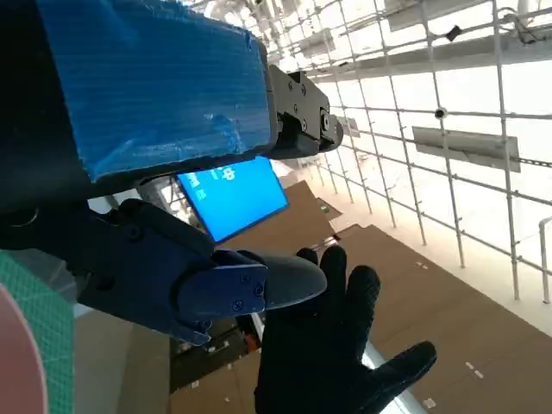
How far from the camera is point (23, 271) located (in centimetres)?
43.2

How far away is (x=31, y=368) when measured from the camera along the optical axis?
249mm

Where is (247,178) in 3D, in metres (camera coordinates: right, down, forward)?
(-0.106, -0.122, 1.331)

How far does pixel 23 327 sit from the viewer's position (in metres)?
0.255

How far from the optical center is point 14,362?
0.809ft

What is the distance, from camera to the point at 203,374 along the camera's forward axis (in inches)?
101.53

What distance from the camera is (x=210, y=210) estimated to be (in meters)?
1.291

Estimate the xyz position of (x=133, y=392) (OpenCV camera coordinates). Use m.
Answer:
(-0.871, 1.130, 2.060)

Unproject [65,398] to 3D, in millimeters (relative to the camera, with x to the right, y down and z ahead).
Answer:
(-251, 227, 400)

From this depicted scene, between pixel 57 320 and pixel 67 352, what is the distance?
4.5 cm

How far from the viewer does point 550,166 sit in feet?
8.105

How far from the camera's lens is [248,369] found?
246.2 cm

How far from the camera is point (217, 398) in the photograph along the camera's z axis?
2303 millimetres

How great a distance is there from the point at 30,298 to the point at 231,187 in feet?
3.027
